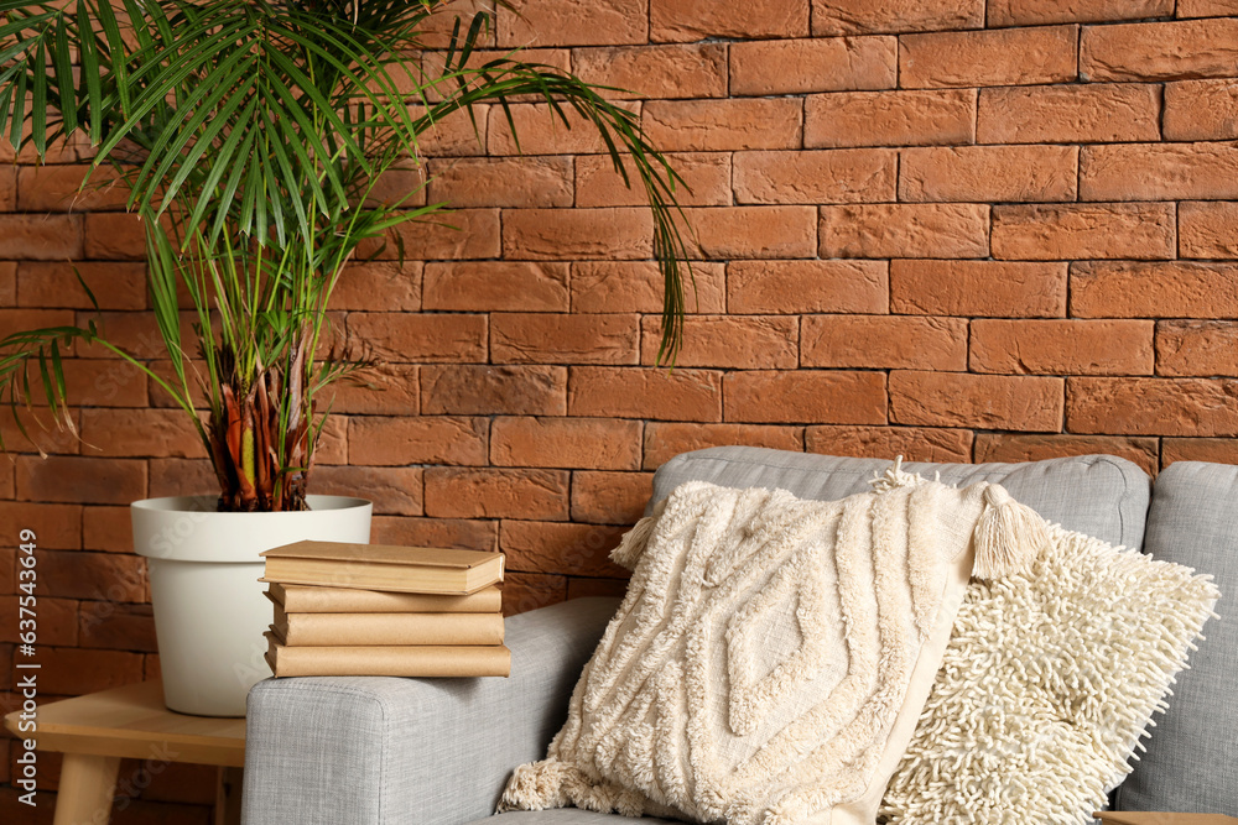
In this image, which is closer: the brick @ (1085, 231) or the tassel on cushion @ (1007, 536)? tassel on cushion
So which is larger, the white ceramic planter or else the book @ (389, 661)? white ceramic planter
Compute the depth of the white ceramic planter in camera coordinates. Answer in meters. 1.61
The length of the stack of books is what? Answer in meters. 0.21
